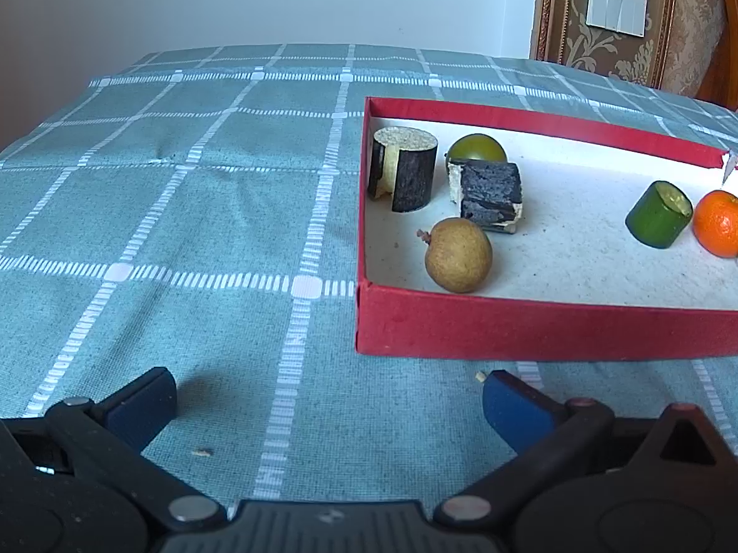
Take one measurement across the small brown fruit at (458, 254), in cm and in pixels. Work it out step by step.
Actual span: about 2.7 cm
Opposite edges: (425, 262), (491, 248)
Span in pixels = sqrt((491 - 425)^2 + (262 - 248)^2) = 67 px
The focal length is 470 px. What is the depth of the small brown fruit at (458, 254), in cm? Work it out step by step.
Distance = focal length * actual span / span in pixels = 470 * 2.7 / 67 = 18.9 cm
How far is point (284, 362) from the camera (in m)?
0.164
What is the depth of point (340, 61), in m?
0.500
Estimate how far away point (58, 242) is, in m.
0.217
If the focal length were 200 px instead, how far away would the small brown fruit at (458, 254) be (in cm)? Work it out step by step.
Distance = focal length * actual span / span in pixels = 200 * 2.7 / 67 = 8.1 cm
